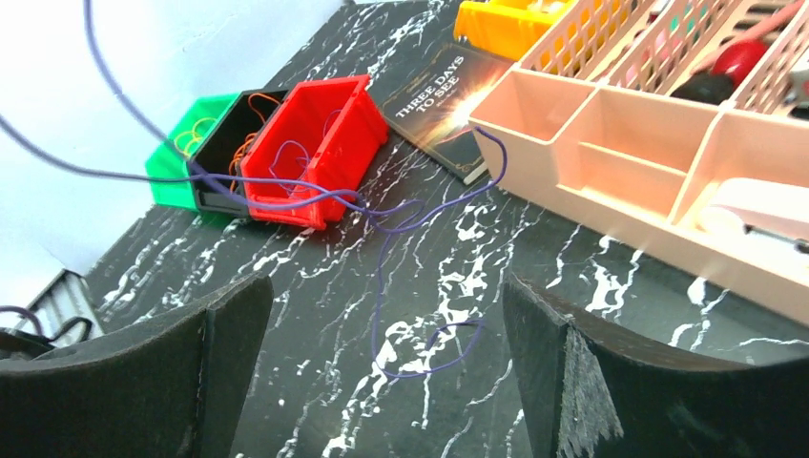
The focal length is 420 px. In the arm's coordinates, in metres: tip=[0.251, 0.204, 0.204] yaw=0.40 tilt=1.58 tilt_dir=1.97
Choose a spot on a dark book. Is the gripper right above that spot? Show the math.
Dark book: pixel (428, 109)
Where the gripper would land: (510, 421)
Offset right in the image ≈ -0.030 m
Offset up in the image ≈ 0.358 m
Image right, in the arm's axes = (cos(yaw), sin(yaw)) = (cos(0.40), sin(0.40)) = (0.921, 0.389)
Image up, in the arm's axes = (-sin(yaw), cos(yaw)) = (-0.389, 0.921)
Move = offset right × image right + offset up × image up = -0.030 × (0.921, 0.389) + 0.358 × (-0.389, 0.921) = (-0.167, 0.318) m
Goal = tip + move = (0.251, 0.204) + (-0.167, 0.318) = (0.084, 0.522) m
Length of the move = √((-0.167)² + 0.318²) = 0.359 m
Lined up (within 0.02 m)? 0.359 ≥ 0.02, so no
